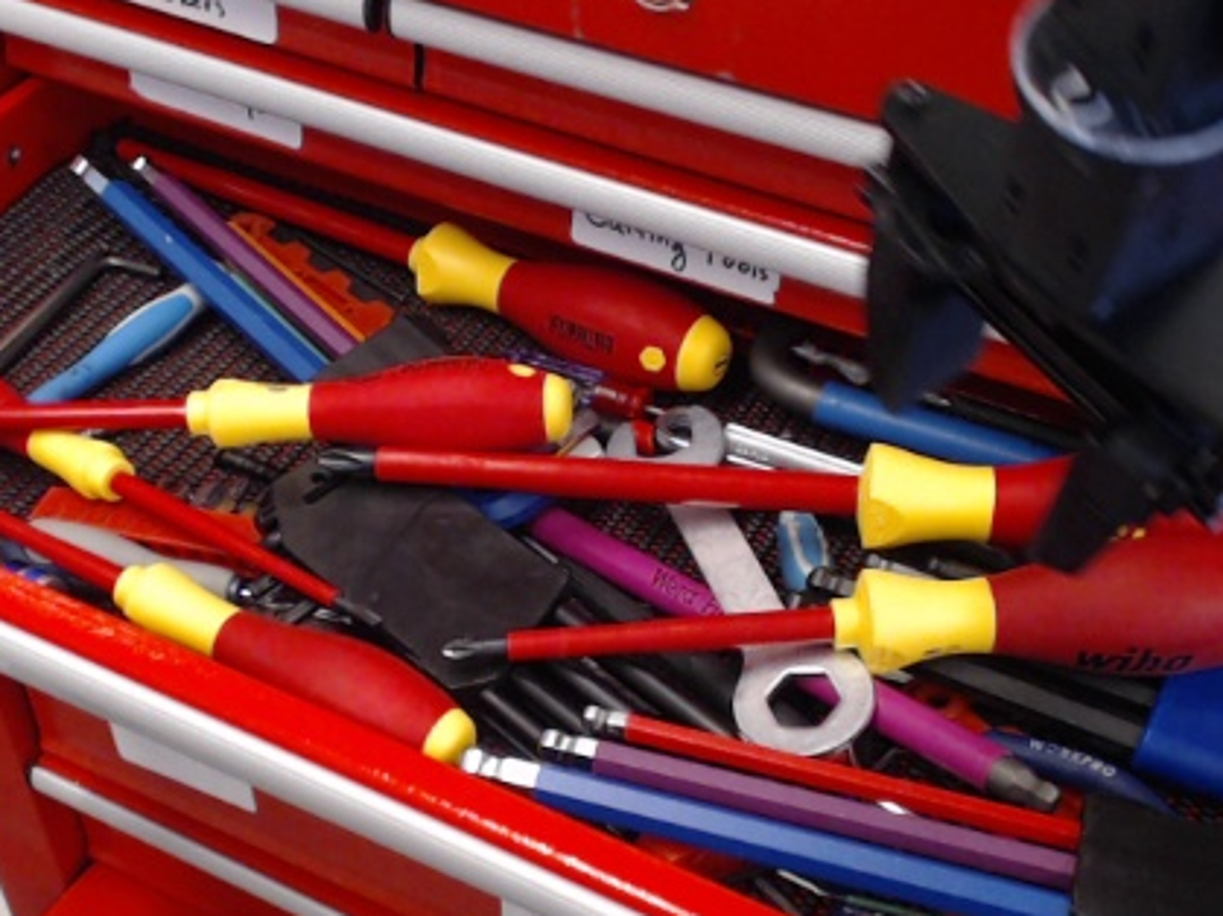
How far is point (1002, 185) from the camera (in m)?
0.314
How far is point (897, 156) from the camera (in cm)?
35.1
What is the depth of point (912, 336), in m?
0.371
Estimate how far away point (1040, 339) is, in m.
0.339
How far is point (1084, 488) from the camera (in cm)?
33.6
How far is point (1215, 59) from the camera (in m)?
0.268
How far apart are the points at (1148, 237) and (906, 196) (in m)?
0.059
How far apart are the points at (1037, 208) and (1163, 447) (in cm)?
4.9
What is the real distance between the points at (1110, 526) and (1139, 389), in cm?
2.6
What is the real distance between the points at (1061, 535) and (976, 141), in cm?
7.9
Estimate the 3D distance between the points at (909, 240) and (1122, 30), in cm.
8.1
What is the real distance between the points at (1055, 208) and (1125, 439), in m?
0.044
